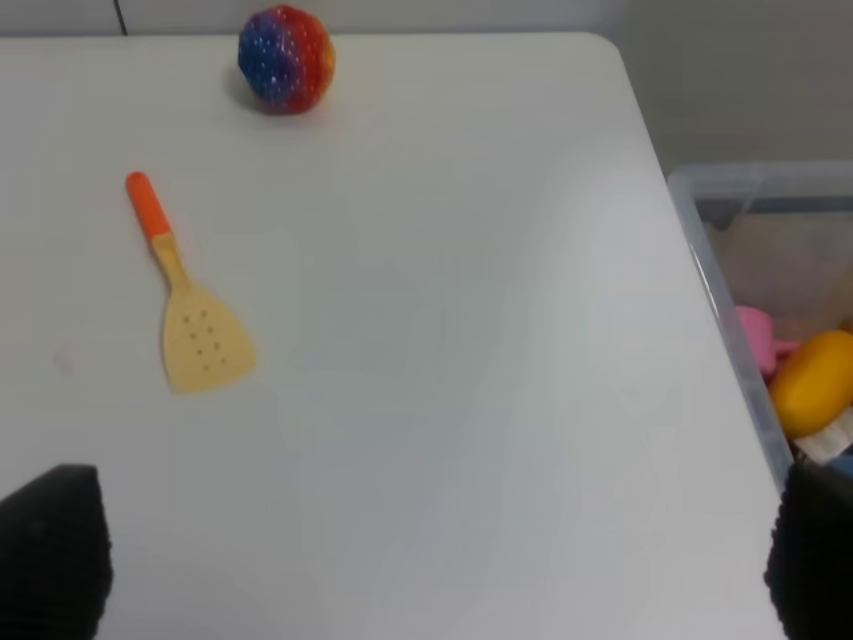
The lateral correction needed for the spatula at column 208, row 350 is to the left.
Ignoring sideways offset, the spatula at column 208, row 350 is ahead of the fingertips along the gripper's pointing direction by 33.2 centimetres.
